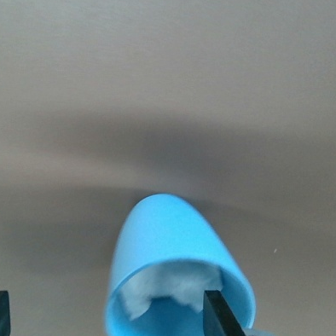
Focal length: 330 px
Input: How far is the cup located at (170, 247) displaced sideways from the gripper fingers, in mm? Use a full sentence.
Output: I need to move sideways to line up with the cup located at (170, 247), and the move is 33 millimeters right.
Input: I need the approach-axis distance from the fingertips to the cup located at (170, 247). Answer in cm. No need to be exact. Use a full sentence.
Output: Measured along the approach axis, the fingertips are short of the cup located at (170, 247) by 2 centimeters.
